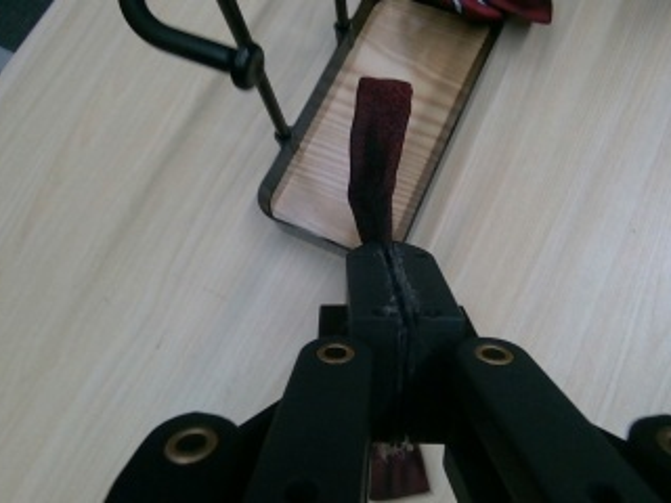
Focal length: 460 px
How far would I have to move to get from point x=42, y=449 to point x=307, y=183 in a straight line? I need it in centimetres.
Point x=307, y=183 lies at a distance from point x=42, y=449 of about 24.4 cm.
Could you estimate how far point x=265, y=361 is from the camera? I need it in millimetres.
Looking through the camera, point x=265, y=361 is about 290 mm away.
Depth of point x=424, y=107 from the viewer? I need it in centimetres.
Point x=424, y=107 has a depth from the camera of 31.0 cm.
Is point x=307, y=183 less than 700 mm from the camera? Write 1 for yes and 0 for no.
1
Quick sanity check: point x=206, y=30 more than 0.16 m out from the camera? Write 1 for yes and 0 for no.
1
